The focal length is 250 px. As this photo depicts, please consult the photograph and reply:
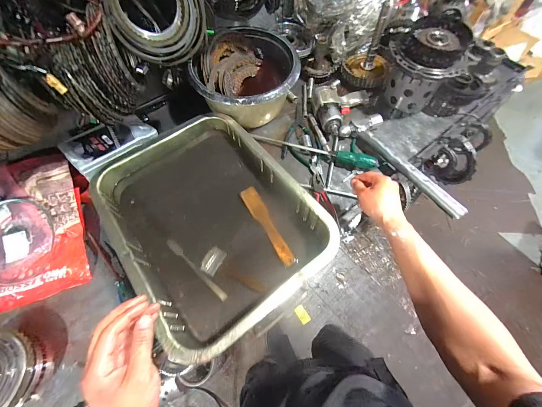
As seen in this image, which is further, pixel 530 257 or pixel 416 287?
pixel 530 257

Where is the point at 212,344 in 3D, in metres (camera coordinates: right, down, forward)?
(-0.095, 0.229, 0.401)

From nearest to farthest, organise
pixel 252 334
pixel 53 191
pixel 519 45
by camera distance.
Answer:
pixel 53 191 < pixel 252 334 < pixel 519 45

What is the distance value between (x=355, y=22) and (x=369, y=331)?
4.493 feet

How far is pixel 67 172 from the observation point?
0.667 meters

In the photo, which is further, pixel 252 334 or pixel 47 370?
pixel 252 334

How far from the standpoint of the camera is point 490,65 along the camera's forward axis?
74.2cm

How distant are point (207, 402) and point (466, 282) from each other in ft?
4.997

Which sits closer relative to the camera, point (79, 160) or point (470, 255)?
point (79, 160)

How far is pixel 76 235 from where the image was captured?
24.70 inches

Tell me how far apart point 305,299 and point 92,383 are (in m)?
1.216

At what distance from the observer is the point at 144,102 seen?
2.437ft

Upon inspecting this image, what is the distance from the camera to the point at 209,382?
1.228 metres

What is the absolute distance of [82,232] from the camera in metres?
0.633

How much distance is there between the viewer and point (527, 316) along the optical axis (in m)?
1.258

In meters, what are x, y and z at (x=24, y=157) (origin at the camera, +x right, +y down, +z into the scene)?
(-0.646, -0.120, 0.647)

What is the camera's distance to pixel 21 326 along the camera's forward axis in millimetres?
593

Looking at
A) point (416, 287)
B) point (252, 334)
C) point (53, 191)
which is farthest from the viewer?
point (252, 334)

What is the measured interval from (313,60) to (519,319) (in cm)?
162.5

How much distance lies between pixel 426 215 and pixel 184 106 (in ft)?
4.922

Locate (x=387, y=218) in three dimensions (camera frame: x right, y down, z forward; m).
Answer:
(0.210, 0.027, 0.444)

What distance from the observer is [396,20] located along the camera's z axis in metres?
0.799

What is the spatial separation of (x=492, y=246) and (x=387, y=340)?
81.0cm
